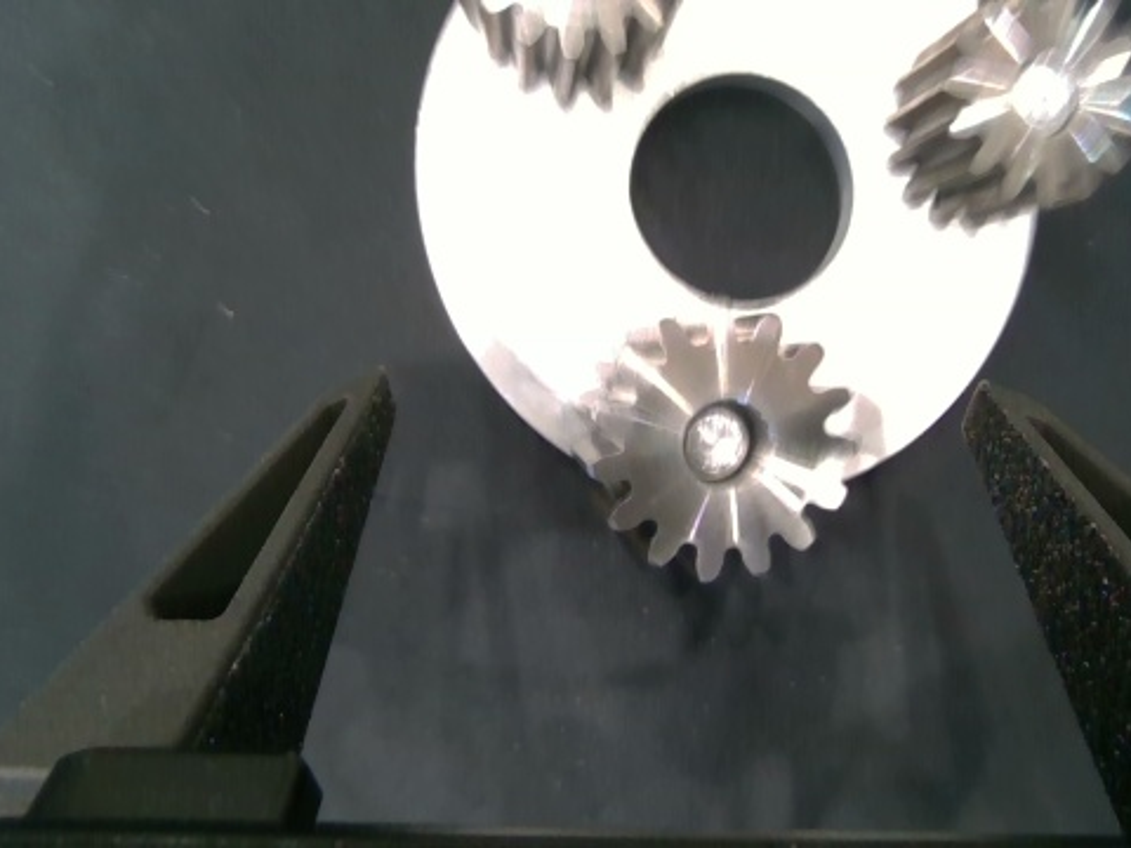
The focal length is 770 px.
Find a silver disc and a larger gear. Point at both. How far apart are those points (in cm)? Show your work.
Silver disc: pixel (552, 279), depth ≈ 16.4 cm
Larger gear: pixel (578, 45), depth ≈ 15.3 cm
Offset in the image plane ≈ 4.5 cm
Depth offset = 16.4 - 15.3 = 1.1 cm
Total distance = √(offset in the image plane² + depth offset²) = √(4.5² + 1.1²) = 4.6 cm
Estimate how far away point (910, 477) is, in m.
0.187
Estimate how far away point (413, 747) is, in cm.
17.5
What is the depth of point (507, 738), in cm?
17.8
